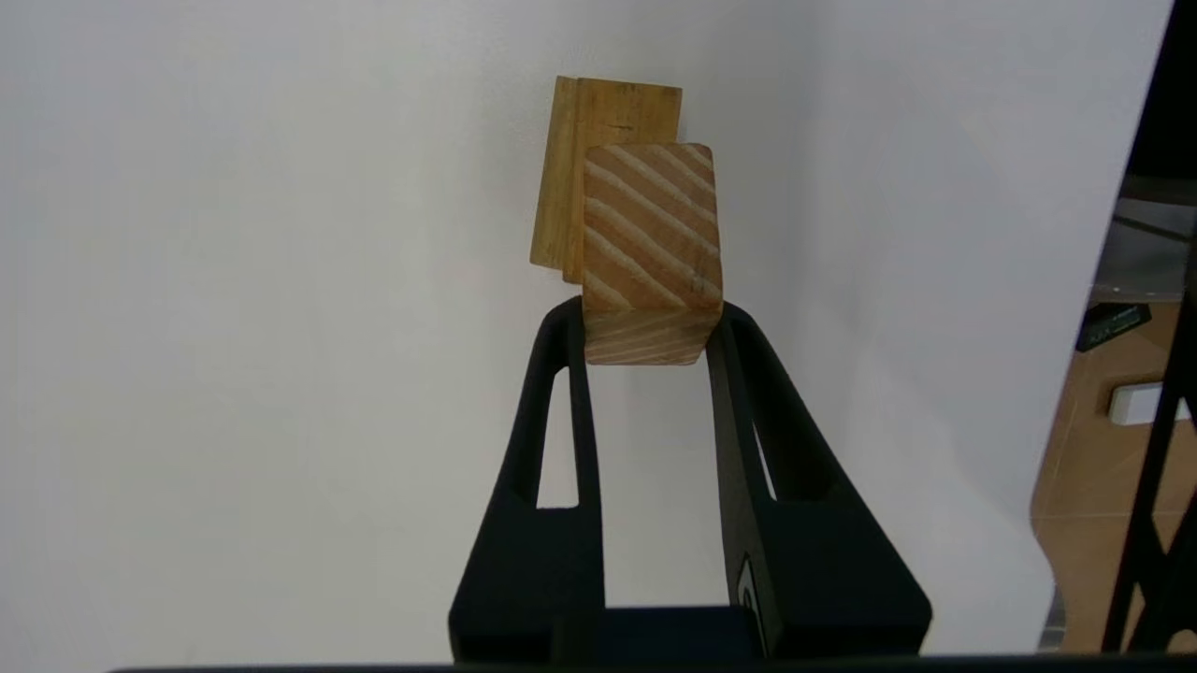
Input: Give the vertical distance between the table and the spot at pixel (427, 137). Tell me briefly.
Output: It's 0.0in up.
